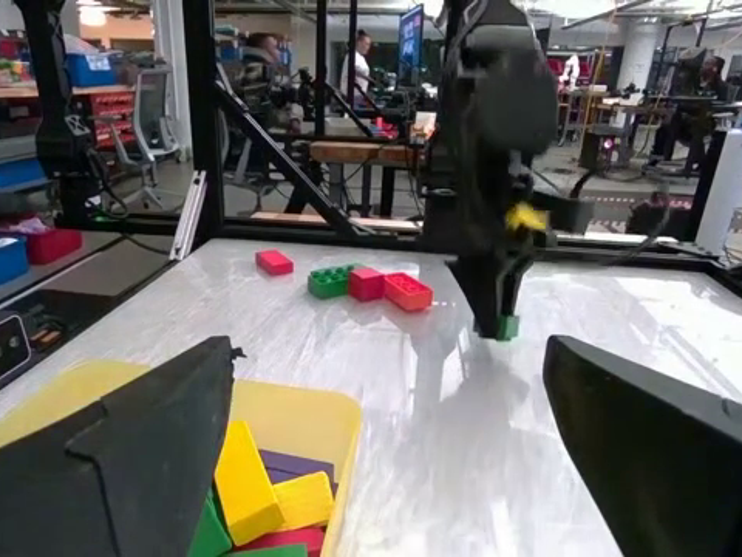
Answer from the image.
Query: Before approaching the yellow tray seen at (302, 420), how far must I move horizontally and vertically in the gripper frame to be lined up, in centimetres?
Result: left by 3.0 / down by 12.6
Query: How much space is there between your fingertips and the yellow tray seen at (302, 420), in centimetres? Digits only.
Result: 20.2
